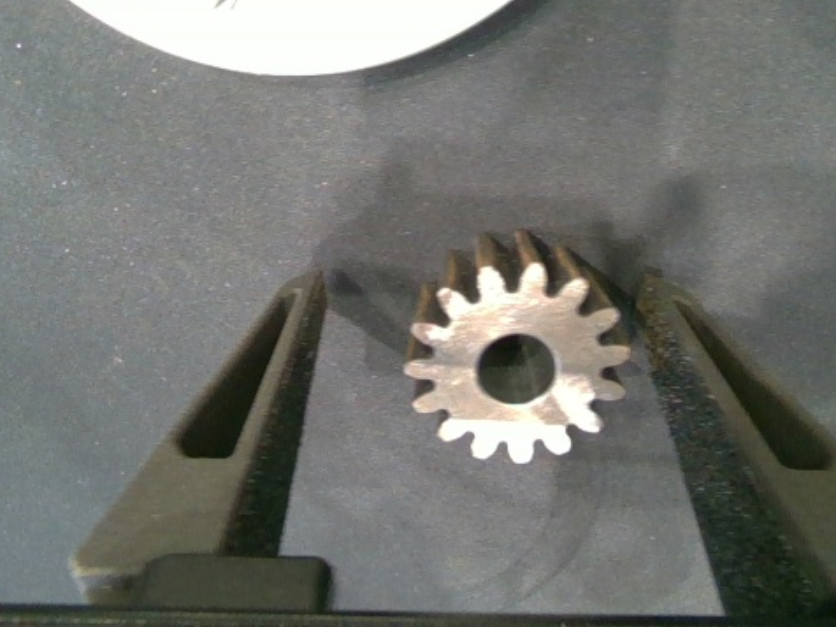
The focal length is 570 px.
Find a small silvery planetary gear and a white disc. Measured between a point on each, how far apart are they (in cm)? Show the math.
Small silvery planetary gear: pixel (534, 381), depth ≈ 11.1 cm
White disc: pixel (285, 36), depth ≈ 10.4 cm
Difference in the image plane ≈ 8.0 cm
Depth difference = 11.1 - 10.4 = 0.7 cm
Total distance = sqrt(difference in the image plane^2 + depth difference^2) = sqrt(8.0^2 + 0.7^2) = 8.0 cm
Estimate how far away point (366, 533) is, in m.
0.155
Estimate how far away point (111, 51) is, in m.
0.113
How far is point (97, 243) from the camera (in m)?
0.127
